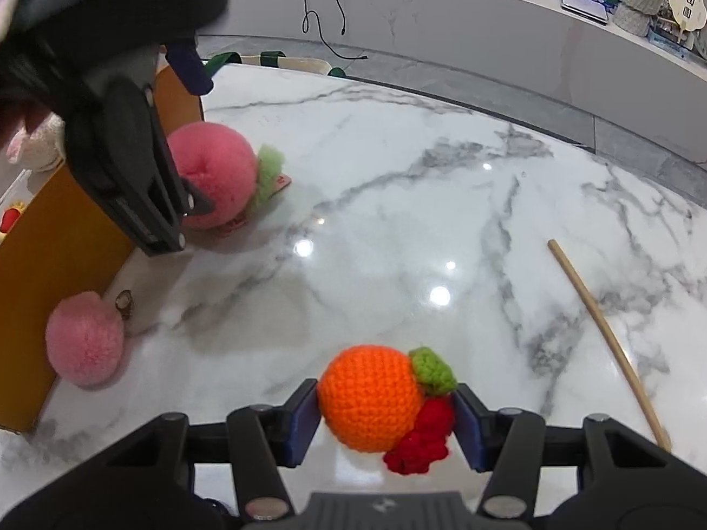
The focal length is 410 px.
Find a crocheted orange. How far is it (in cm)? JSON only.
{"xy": [370, 405], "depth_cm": 11.9}
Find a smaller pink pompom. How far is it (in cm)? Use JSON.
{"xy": [85, 345], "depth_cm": 19.9}
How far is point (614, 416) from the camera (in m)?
0.229
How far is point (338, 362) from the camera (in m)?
0.133
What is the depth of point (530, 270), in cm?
28.4
